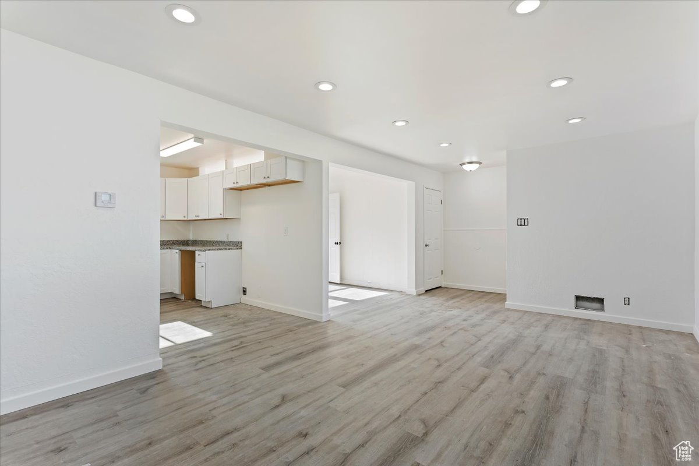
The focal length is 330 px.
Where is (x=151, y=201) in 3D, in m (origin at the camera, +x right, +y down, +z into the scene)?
(-1.70, -0.27, 2.88)

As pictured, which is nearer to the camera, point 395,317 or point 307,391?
point 307,391

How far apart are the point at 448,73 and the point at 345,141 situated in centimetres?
227

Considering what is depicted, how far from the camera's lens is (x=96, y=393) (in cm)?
246

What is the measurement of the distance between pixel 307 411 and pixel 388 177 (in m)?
4.32

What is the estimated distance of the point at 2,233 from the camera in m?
2.18

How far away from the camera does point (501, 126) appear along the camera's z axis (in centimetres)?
415

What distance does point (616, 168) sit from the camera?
14.7 feet

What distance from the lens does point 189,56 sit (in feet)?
8.23

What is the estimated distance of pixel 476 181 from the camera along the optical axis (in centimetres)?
696

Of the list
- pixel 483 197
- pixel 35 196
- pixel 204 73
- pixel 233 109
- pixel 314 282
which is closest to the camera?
pixel 35 196

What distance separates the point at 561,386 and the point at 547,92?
257 cm

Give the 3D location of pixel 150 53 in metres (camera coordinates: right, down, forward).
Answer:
(-1.47, -1.33, 2.48)

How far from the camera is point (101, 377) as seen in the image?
257 centimetres

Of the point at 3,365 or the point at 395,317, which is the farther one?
the point at 395,317

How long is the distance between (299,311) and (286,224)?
129 centimetres

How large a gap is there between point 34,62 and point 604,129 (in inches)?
227

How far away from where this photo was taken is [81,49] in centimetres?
243

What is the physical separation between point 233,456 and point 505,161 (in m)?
6.08

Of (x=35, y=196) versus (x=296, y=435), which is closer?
(x=296, y=435)

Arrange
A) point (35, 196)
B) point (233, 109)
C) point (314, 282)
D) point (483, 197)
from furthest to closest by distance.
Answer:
point (483, 197) > point (314, 282) > point (233, 109) > point (35, 196)

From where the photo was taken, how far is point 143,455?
1.77 meters

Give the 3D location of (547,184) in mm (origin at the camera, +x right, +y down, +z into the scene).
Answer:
(2963, -718, 5004)
